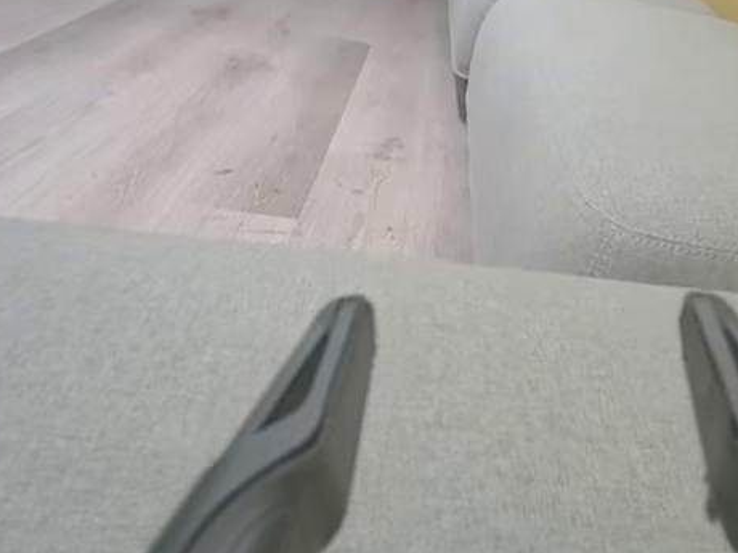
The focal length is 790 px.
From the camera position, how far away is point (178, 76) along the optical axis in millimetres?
1799

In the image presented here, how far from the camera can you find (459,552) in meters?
0.221

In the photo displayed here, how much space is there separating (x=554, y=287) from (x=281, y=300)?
0.446 feet

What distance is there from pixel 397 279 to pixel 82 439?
6.29 inches

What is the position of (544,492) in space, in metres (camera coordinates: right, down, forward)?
(0.055, 0.068, 0.242)

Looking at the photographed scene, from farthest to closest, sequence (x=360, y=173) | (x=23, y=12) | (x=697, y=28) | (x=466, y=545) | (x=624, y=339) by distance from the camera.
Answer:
(x=23, y=12), (x=360, y=173), (x=697, y=28), (x=624, y=339), (x=466, y=545)

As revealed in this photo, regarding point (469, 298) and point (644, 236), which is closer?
point (469, 298)

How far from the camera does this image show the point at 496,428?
0.881 ft

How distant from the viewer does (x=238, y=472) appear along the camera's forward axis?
3.17 inches

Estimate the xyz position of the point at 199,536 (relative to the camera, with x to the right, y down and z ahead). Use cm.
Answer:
(-1.5, 2.3, 7.4)

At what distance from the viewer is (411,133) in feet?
5.439

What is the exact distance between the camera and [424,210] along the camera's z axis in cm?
132.9

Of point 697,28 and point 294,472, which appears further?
point 697,28

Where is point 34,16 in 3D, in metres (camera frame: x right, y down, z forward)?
(-0.807, -0.640, 2.077)

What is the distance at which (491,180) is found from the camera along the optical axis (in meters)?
0.901

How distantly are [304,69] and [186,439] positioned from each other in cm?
180.4

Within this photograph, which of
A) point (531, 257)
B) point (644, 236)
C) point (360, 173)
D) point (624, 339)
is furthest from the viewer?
point (360, 173)

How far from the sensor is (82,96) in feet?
5.288

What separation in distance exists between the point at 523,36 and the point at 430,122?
61.9cm

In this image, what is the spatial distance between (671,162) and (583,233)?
11.4 cm

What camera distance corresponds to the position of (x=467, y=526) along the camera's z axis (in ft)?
0.753

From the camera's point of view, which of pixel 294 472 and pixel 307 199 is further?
pixel 307 199

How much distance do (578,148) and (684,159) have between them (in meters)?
0.095
